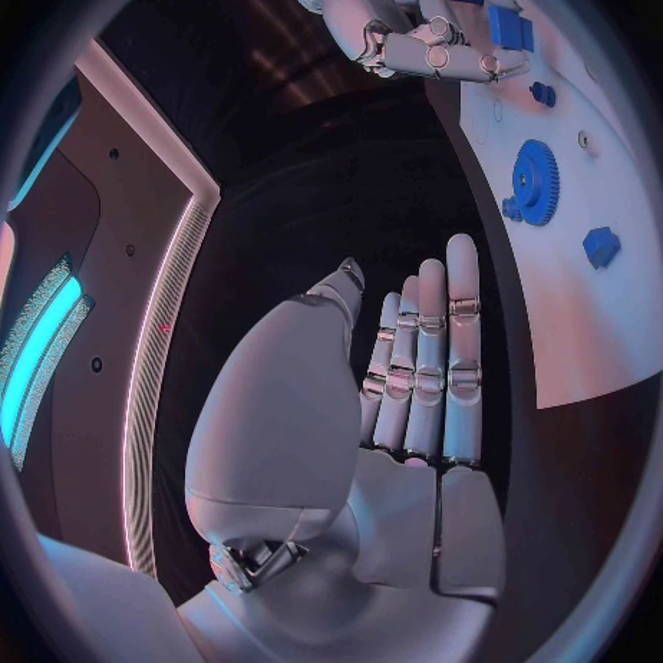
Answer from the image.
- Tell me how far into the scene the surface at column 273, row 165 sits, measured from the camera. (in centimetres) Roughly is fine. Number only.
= 107
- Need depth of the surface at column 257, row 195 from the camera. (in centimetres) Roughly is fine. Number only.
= 104
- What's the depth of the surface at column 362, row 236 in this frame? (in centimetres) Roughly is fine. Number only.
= 71
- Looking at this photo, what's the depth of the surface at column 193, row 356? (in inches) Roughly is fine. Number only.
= 36
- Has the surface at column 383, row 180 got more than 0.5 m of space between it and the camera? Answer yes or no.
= yes
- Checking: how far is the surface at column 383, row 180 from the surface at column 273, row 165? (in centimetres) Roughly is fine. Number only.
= 76
